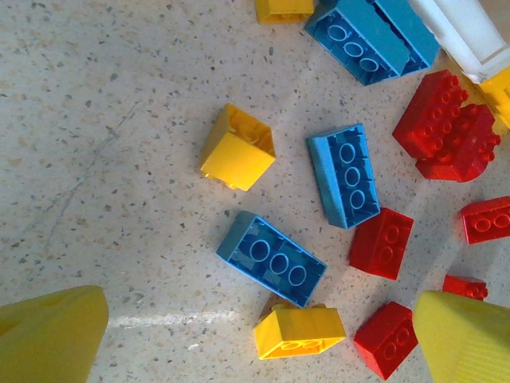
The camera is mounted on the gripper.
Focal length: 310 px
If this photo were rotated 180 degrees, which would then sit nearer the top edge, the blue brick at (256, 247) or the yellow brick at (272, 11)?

the blue brick

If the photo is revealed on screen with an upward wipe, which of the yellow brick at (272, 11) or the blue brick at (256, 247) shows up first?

the blue brick

